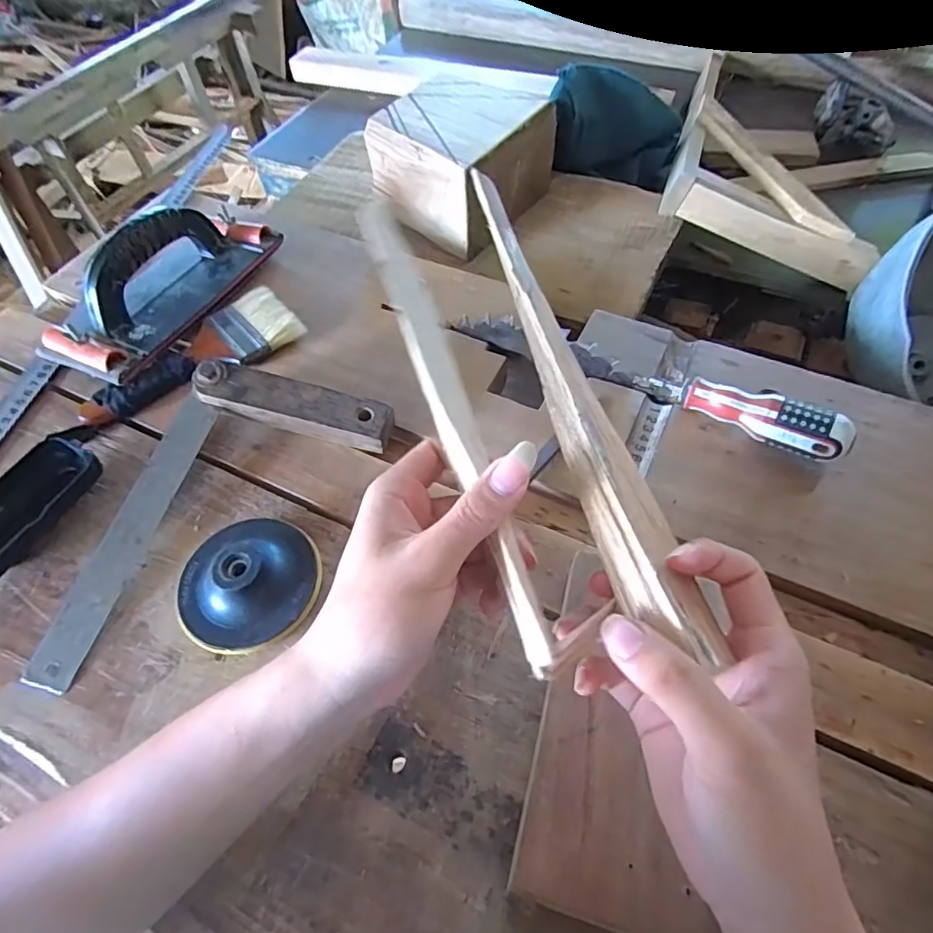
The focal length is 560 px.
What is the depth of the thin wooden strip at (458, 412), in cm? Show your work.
Edge pixels: (371, 201), (550, 671)
Real size ≈ 26.2 cm
Size in the image = √((550 − 371)² + (671 − 201)²) = 503 px
Distance from the camera = focal length × real size ÷ size in the image = 560 × 26.2 ÷ 503 = 29.2 cm
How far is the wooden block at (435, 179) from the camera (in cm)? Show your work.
Edge pixels: (363, 136), (554, 136)
Real size ≈ 20.6 cm
Size in the image = 554 − 363 = 191 px
Distance from the camera = focal length × real size ÷ size in the image = 560 × 20.6 ÷ 191 = 60.4 cm
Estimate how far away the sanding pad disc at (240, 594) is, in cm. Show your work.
Edge pixels: (177, 584), (321, 584)
Real size ≈ 9.1 cm
Size in the image = 321 − 177 = 144 px
Distance from the camera = focal length × real size ÷ size in the image = 560 × 9.1 ÷ 144 = 35.4 cm
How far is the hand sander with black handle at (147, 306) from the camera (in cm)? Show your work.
Edge pixels: (64, 367), (243, 222)
Real size ≈ 20.2 cm
Size in the image = √((243 − 64)² + (367 − 222)²) = 230 px
Distance from the camera = focal length × real size ÷ size in the image = 560 × 20.2 ÷ 230 = 49.2 cm
